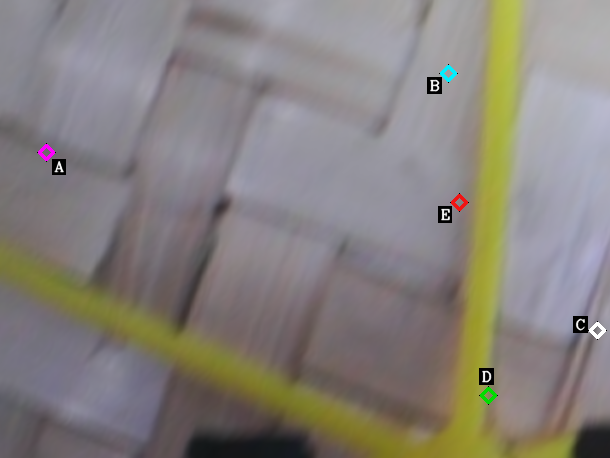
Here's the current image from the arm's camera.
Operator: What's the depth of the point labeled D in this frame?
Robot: 5.5 inches.
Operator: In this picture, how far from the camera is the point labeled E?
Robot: 5.6 inches.
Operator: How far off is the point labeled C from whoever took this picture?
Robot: 5.6 inches.
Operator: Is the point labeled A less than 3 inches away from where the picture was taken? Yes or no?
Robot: No.
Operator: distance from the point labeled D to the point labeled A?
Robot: 2.7 inches.
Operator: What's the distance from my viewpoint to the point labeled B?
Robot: 5.8 inches.
